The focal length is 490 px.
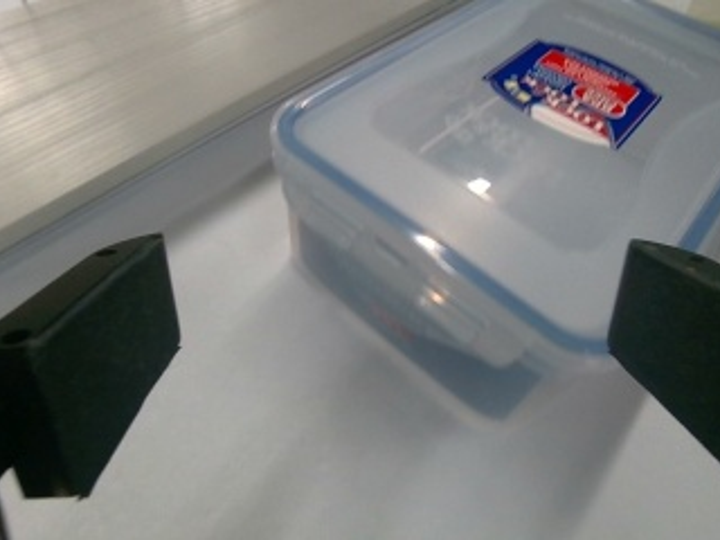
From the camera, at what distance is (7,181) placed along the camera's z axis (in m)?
0.198

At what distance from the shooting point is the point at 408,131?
0.508ft

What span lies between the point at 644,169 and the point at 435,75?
76 mm

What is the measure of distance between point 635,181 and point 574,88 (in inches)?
1.75

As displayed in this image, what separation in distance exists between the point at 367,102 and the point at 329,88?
1.3cm

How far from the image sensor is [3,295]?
0.598 ft

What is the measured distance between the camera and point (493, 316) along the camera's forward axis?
0.421 ft

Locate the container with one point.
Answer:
(547, 192)

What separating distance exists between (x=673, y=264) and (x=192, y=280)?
0.165m

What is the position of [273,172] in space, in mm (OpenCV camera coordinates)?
(-42, -47, 234)

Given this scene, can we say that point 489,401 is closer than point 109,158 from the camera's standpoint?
Yes

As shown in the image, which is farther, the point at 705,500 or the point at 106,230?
the point at 106,230

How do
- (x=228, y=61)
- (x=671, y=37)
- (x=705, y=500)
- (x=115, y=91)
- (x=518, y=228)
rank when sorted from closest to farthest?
(x=518, y=228)
(x=705, y=500)
(x=671, y=37)
(x=115, y=91)
(x=228, y=61)

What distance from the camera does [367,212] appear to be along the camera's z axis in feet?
0.448

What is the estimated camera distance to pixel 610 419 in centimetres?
17.6

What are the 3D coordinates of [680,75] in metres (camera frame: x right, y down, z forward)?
(0.124, -0.075, 0.188)

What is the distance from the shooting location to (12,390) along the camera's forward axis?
0.062 metres

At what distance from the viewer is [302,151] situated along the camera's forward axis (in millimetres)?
147
